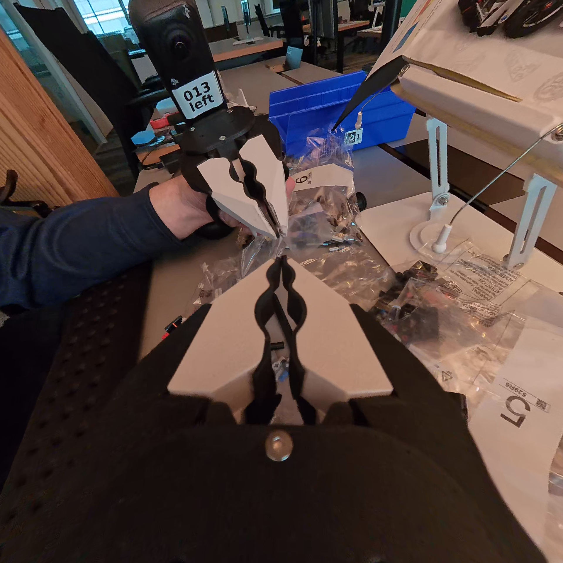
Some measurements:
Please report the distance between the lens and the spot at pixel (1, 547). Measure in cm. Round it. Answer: 17 cm
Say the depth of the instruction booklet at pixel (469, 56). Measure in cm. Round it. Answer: 19 cm
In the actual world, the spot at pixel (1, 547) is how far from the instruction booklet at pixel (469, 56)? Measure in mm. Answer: 514 mm
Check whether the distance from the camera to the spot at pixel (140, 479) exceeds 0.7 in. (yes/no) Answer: Yes
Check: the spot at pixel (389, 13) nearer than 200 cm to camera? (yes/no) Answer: Yes
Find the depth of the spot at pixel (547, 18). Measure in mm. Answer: 155 mm
